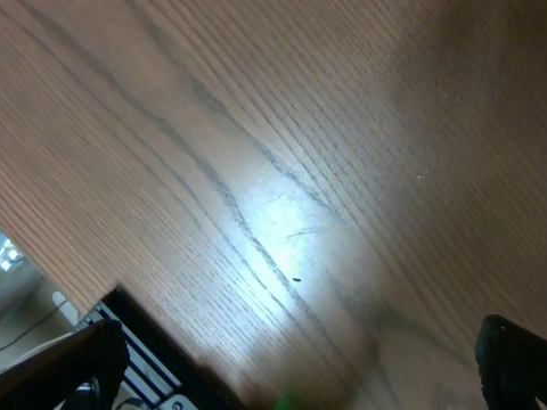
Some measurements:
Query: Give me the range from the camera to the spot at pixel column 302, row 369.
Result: The camera is 313 millimetres from the spot at pixel column 302, row 369.
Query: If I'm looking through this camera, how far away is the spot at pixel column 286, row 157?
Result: Roughly 260 millimetres from the viewpoint.
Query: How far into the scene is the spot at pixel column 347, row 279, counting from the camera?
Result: Depth: 274 millimetres.
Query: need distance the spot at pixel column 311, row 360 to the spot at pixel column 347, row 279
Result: I'd say 84 millimetres.
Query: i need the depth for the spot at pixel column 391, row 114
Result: Roughly 230 millimetres from the viewpoint.
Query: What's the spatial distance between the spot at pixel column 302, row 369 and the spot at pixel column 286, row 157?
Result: Looks like 182 millimetres.
